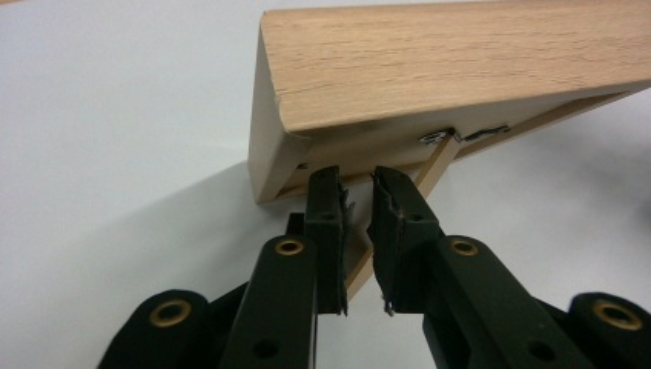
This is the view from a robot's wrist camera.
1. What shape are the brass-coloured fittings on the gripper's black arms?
They are round rings.
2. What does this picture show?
A black two-fingered gripper is reaching toward a light wood-grain object with a thin wooden strip attached by metal hardware, on a white surface.
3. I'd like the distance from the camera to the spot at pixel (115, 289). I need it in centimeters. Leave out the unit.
14.8
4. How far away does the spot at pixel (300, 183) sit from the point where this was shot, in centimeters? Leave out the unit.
16.0
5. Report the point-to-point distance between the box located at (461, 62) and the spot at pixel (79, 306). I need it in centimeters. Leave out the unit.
17.3
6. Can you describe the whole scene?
Two black gripper fingers with worn inner pads reach in from the bottom of the view, their arms dotted with brass-coloured rings. In front of them, a pale wooden object with a wood-grain face rests on a plain white surface, with a thin wooden strip sticking out from it near some small metal hardware. A soft shadow falls to the left of the object.
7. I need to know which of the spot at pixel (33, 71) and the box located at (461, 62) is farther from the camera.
spot at pixel (33, 71)
